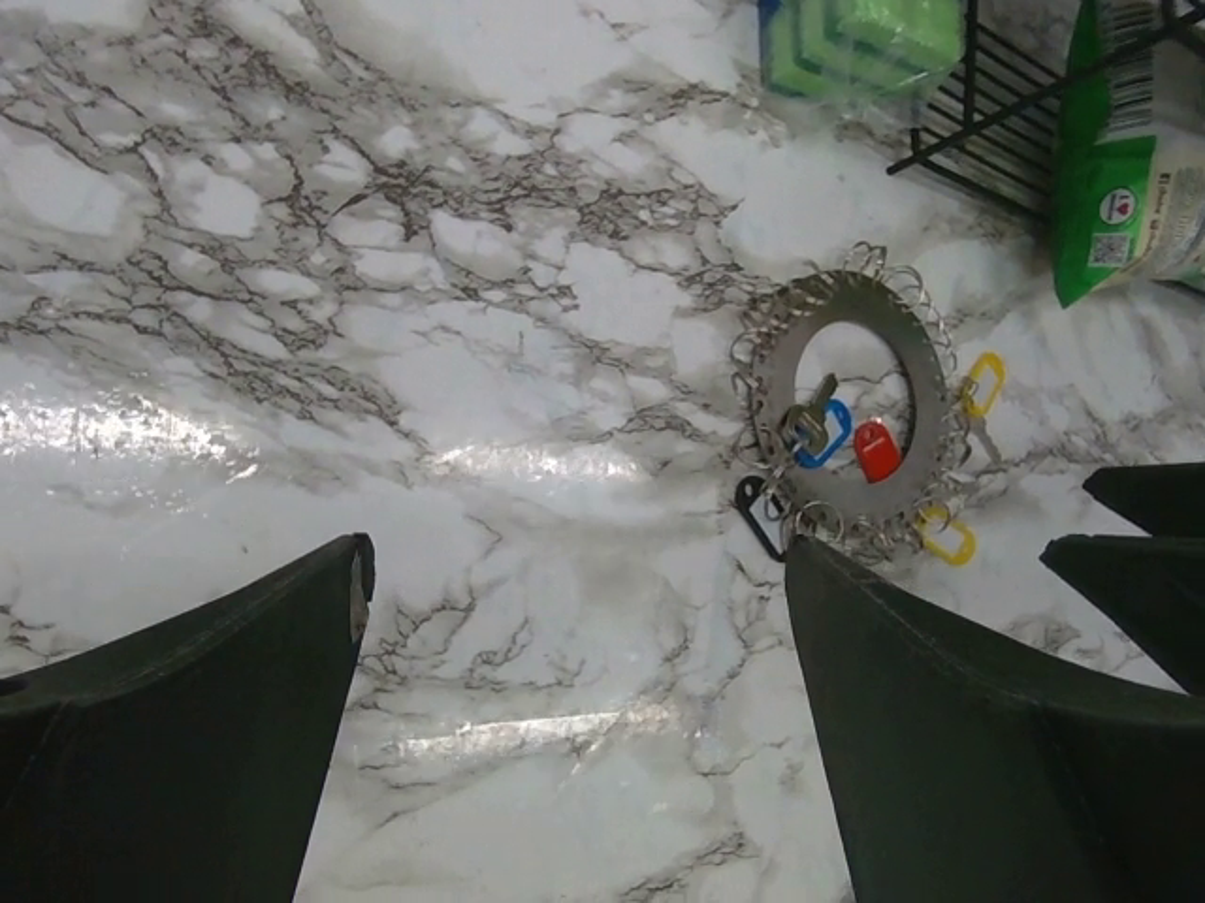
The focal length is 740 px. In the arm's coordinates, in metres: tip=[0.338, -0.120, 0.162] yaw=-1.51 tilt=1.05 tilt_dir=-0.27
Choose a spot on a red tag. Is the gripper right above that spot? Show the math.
Red tag: pixel (876, 450)
Going straight down, the gripper lands at: (401, 541)
Error right in the picture ~ 0.247 m
Error up in the picture ~ 0.044 m
Picture right, in the arm's axes = (cos(yaw), sin(yaw)) = (cos(-1.51), sin(-1.51)) = (0.061, -0.998)
Picture up, in the arm's axes = (-sin(yaw), cos(yaw)) = (0.998, 0.061)
Move = error right * picture right + error up * picture up = 0.247 * (0.061, -0.998) + 0.044 * (0.998, 0.061) = (0.059, -0.244) m
Goal = tip + move = (0.338, -0.120) + (0.059, -0.244) = (0.397, -0.364) m
Length of the move = sqrt(0.059**2 + (-0.244)**2) = 0.251 m
Lined up (within 0.02 m)? 0.251 >= 0.02, so no
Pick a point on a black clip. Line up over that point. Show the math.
Black clip: pixel (750, 488)
Going straight down, the gripper lands at: (401, 541)
Error right in the picture ~ 0.165 m
Error up in the picture ~ 0.023 m
Picture right, in the arm's axes = (cos(yaw), sin(yaw)) = (cos(-1.51), sin(-1.51)) = (0.061, -0.998)
Picture up, in the arm's axes = (-sin(yaw), cos(yaw)) = (0.998, 0.061)
Move = error right * picture right + error up * picture up = 0.165 * (0.061, -0.998) + 0.023 * (0.998, 0.061) = (0.033, -0.163) m
Goal = tip + move = (0.338, -0.120) + (0.033, -0.163) = (0.371, -0.283) m
Length of the move = sqrt(0.033**2 + (-0.163)**2) = 0.166 m
Lined up to begin with (within 0.02 m)? 0.166 >= 0.02, so no
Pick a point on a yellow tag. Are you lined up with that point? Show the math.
Yellow tag: pixel (989, 362)
Going straight down, the gripper lands at: (401, 541)
Error right in the picture ~ 0.350 m
Error up in the picture ~ 0.103 m
Picture right, in the arm's axes = (cos(yaw), sin(yaw)) = (cos(-1.51), sin(-1.51)) = (0.061, -0.998)
Picture up, in the arm's axes = (-sin(yaw), cos(yaw)) = (0.998, 0.061)
Move = error right * picture right + error up * picture up = 0.350 * (0.061, -0.998) + 0.103 * (0.998, 0.061) = (0.124, -0.343) m
Goal = tip + move = (0.338, -0.120) + (0.124, -0.343) = (0.462, -0.463) m
Length of the move = sqrt(0.124**2 + (-0.343)**2) = 0.365 m
Lined up (within 0.02 m)? 0.365 >= 0.02, so no
